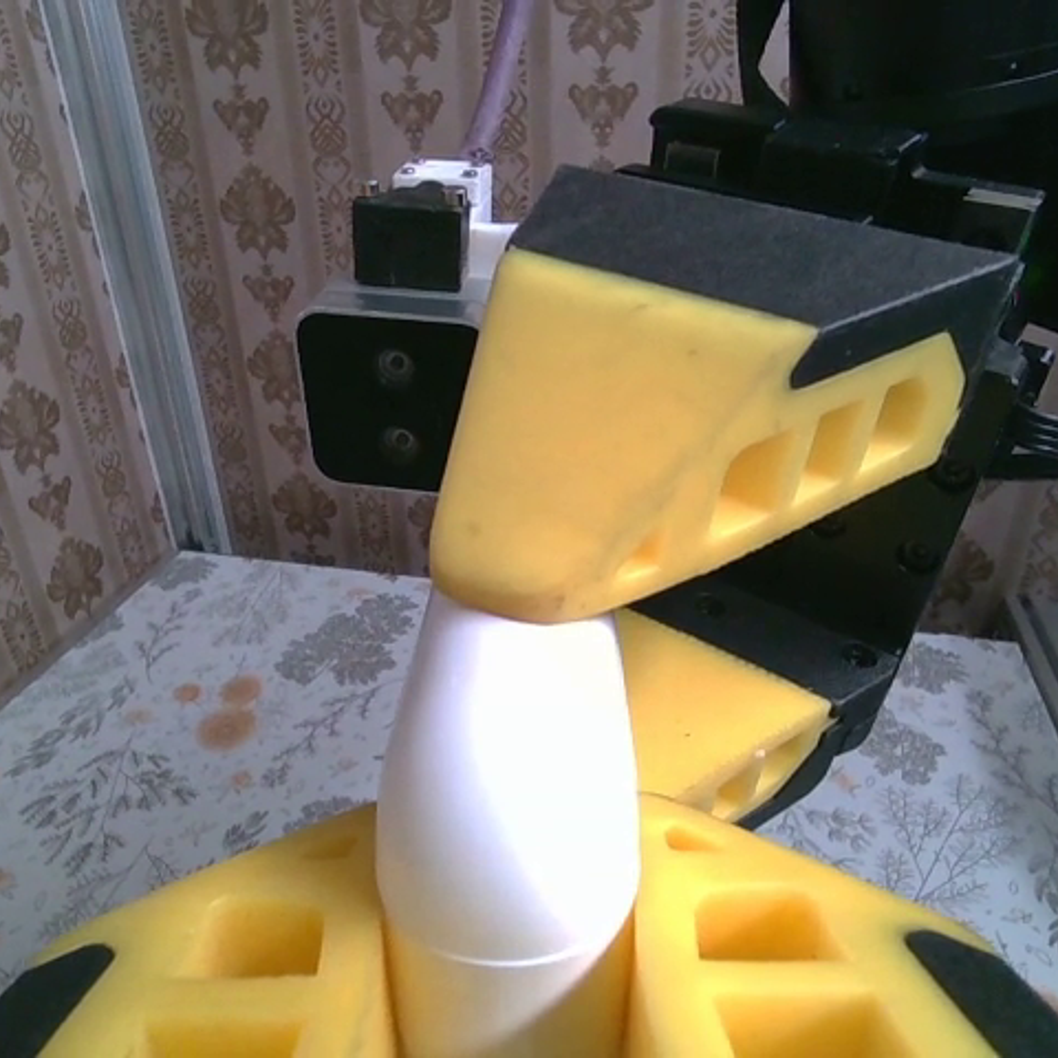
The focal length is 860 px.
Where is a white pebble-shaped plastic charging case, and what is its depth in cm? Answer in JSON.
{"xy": [505, 816], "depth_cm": 6.6}
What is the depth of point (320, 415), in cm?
18.1
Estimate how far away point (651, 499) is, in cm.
7.6
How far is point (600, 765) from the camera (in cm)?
7.1
